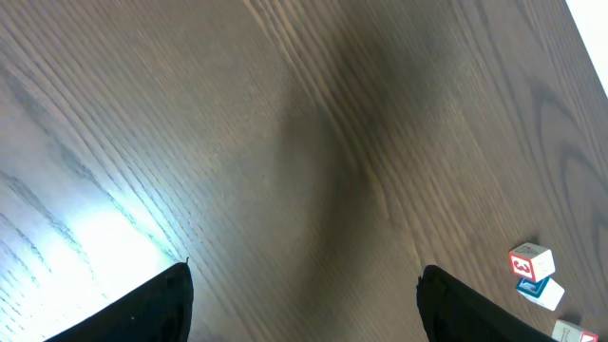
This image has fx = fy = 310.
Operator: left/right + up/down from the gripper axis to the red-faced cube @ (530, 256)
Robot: 0.259 meters right, 0.172 meters down
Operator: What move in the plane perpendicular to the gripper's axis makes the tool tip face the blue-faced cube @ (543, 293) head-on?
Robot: 0.275 meters right, 0.210 meters down
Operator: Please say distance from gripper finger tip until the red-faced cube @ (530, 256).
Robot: approximately 0.372 meters
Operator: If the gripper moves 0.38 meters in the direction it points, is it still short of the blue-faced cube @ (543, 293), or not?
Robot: nope
